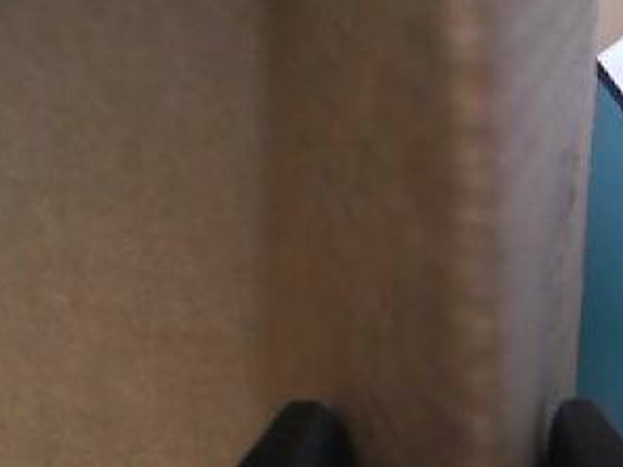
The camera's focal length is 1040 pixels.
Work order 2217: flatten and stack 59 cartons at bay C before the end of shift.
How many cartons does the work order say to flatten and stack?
The work order says to flatten and stack 59 cartons.

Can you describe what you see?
A blurry, very close view of a brown, cardboard-like surface with a vertical edge, with two dark gripper tips at the bottom and a strip of blue at the right.

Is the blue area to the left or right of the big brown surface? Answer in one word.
Right

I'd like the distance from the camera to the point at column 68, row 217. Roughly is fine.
18 cm, roughly.

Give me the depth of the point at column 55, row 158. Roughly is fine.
It's 18 cm away.

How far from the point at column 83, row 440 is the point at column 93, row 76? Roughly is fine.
Just about 7 cm.

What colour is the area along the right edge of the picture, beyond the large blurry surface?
Teal blue

